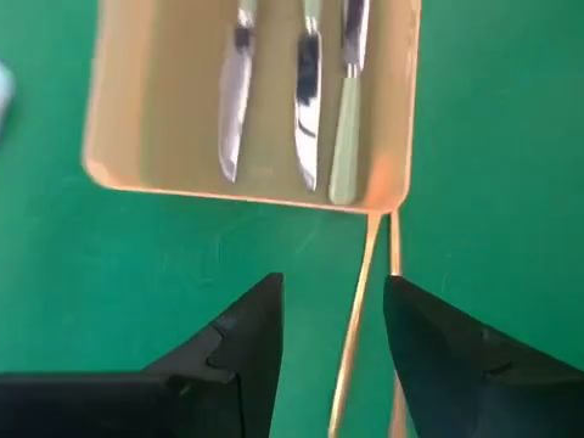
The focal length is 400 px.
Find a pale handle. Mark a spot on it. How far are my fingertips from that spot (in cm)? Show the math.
Where the fingertips would meet: pixel (335, 292), depth: about 11.0 cm
Pale handle: pixel (342, 187), depth: about 29.8 cm
Forward = object depth - fingertip depth = 29.8 - 11.0 = 18.8 cm
Right of the fingertips: about 2.3 cm
Down from the fingertips: about -4.6 cm
Distance = sqrt(forward^2 + right^2 + down^2) = sqrt(18.8^2 + 2.3^2 + (-4.6)^2) = 19.5 cm
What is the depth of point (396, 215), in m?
0.304
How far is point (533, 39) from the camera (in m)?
0.322
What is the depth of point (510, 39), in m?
0.320
